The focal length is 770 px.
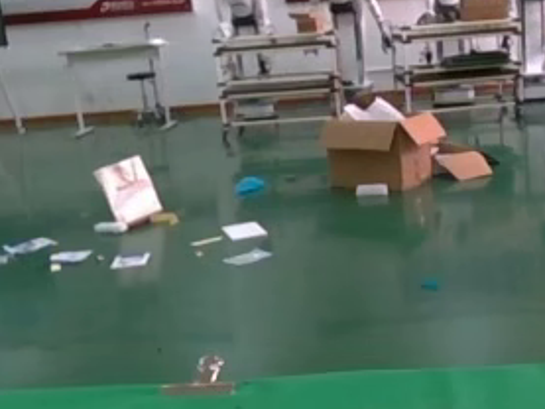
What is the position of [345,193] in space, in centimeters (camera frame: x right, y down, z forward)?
(45.4, -6.5, 475.3)

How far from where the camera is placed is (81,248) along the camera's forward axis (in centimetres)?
408.8

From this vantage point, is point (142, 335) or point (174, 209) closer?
point (142, 335)

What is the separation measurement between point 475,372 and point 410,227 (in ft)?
10.742

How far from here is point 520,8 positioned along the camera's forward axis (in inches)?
259.60

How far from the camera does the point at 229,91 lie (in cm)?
651.3

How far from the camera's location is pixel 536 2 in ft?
21.595

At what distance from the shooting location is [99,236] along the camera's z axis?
14.117 feet

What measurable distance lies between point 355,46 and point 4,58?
9.986 ft

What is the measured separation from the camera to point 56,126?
292.56 inches

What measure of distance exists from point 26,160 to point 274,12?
244.1 cm

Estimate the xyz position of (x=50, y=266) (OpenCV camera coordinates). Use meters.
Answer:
(-1.051, 0.303, 3.896)

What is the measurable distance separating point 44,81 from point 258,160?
2.570m

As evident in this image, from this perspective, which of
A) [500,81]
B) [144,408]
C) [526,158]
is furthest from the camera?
[500,81]

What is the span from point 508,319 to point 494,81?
162.29 inches

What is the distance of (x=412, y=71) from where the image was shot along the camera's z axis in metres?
6.413

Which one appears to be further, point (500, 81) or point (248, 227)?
point (500, 81)

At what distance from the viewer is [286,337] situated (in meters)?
2.842

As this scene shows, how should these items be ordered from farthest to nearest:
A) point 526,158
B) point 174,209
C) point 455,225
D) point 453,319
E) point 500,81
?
point 500,81 > point 526,158 > point 174,209 > point 455,225 > point 453,319

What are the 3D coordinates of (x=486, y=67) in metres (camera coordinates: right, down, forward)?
(1.818, -1.165, 6.418)

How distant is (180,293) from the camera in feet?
11.069

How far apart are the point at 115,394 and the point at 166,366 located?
1.975 metres

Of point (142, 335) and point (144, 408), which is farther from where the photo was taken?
point (142, 335)
